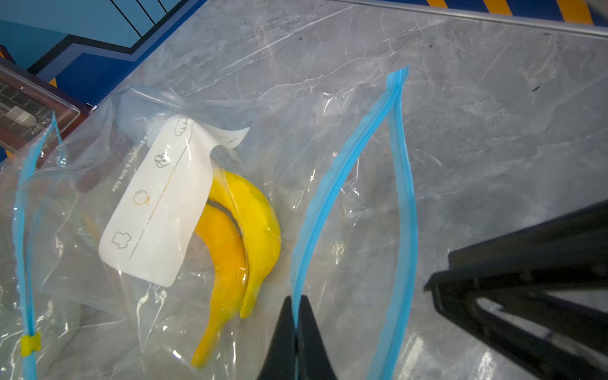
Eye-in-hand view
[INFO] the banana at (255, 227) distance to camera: 18.1 cm.
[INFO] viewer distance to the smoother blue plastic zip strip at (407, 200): 18.7 cm.
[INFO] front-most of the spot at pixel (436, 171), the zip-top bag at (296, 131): The spot at pixel (436, 171).
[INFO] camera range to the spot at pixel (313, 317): 7.9 cm.
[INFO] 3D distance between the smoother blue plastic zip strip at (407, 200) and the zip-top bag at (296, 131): 14.0 cm.
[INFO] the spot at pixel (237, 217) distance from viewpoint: 18.2 cm.
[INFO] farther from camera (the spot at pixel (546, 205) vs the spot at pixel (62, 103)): The spot at pixel (62, 103).
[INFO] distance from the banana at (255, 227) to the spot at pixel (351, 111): 16.4 cm.
